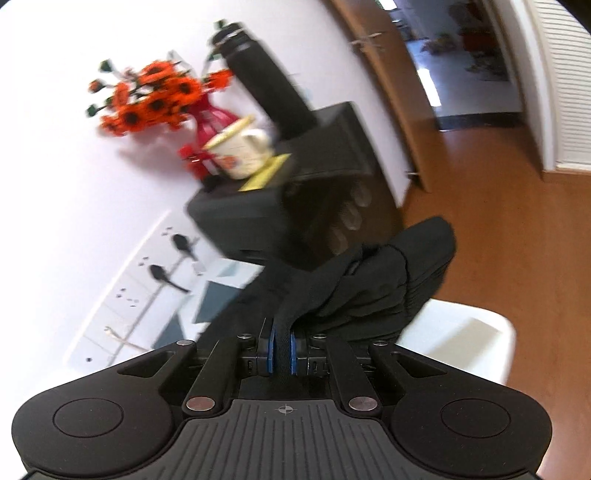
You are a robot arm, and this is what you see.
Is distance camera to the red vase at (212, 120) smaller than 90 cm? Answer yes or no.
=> yes
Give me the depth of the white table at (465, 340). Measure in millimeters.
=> Its depth is about 235 mm.
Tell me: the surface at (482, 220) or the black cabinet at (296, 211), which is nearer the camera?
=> Looks like the black cabinet at (296, 211).
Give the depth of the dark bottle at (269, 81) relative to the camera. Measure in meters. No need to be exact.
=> Around 0.41 m.
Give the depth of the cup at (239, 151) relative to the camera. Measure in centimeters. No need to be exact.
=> Depth: 40 cm.
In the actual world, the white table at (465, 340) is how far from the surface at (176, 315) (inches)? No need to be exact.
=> 22 in or so.
